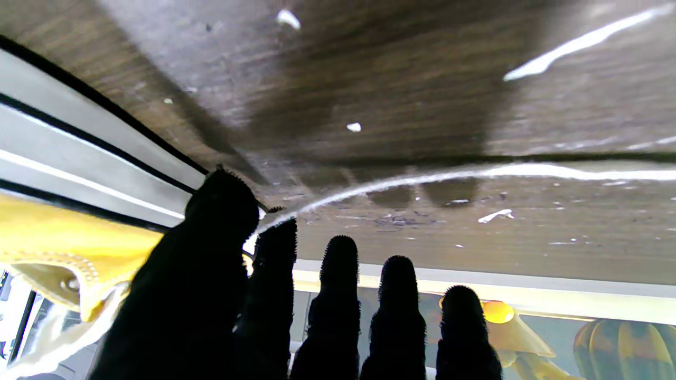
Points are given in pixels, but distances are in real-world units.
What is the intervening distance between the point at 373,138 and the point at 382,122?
0.39 inches

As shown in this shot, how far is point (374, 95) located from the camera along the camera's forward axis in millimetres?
78

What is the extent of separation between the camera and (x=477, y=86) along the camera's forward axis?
0.069 metres

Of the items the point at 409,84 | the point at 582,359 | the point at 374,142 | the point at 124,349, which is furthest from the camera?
the point at 582,359

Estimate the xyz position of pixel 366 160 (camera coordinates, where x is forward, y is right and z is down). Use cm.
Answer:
(11.6, 1.6, -1.8)

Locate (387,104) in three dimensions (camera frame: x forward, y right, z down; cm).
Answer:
(8.1, 1.7, -2.8)

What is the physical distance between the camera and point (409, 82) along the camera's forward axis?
0.234ft

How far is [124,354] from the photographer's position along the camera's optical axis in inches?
1.94

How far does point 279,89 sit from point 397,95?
3.3 cm

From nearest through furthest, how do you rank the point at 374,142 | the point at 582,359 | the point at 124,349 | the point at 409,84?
the point at 124,349, the point at 409,84, the point at 374,142, the point at 582,359

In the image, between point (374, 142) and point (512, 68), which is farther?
point (374, 142)

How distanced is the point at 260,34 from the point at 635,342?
0.496 m

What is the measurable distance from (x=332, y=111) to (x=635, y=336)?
0.466m

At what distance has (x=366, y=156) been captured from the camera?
0.368 feet

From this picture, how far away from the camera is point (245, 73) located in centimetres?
7.6

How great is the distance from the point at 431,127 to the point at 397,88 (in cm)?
2.1

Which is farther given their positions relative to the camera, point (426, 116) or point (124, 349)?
point (426, 116)

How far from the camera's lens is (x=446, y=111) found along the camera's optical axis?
3.14 inches

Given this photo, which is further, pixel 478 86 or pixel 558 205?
pixel 558 205

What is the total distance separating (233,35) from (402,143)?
0.061 meters

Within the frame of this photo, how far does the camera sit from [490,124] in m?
0.083

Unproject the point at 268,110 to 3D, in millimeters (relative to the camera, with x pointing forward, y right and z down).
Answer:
(90, -19, -30)

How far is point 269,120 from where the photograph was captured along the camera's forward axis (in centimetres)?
9.6
